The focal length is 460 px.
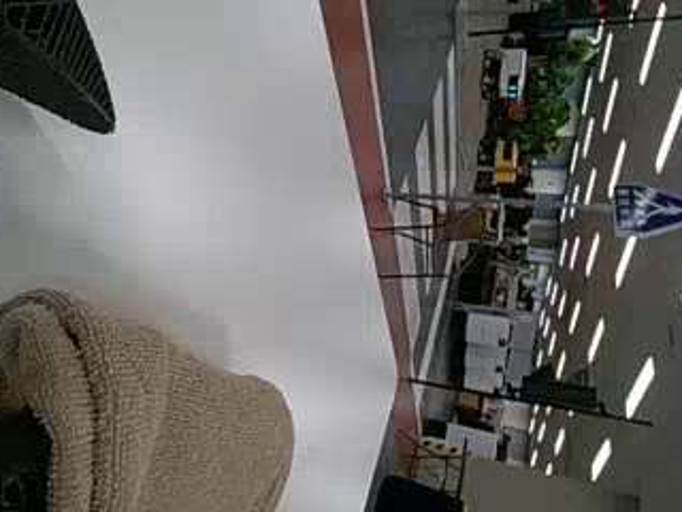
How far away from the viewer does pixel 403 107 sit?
148.29 inches

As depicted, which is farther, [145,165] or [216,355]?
[216,355]

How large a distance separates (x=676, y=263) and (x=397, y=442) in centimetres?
356.8

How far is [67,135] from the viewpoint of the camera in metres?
0.17

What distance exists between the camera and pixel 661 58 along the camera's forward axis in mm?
6319

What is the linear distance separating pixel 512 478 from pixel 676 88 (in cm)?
499.1

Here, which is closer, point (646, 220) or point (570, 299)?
point (646, 220)

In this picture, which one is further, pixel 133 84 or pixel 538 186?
pixel 538 186

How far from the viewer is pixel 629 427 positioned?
5.83 m

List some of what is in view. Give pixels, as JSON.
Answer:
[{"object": "towel", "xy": [201, 425]}]

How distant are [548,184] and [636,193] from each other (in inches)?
261.45

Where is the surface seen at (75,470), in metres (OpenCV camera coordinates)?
(-0.077, 0.063, 0.127)

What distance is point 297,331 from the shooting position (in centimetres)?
39.6

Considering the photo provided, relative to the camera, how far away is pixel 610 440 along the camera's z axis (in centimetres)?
654.3

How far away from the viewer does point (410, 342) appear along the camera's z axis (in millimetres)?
4909

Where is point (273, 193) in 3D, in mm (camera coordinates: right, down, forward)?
(-49, -46, 331)

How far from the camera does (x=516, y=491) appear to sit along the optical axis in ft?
17.71

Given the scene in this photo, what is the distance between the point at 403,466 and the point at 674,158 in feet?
15.41
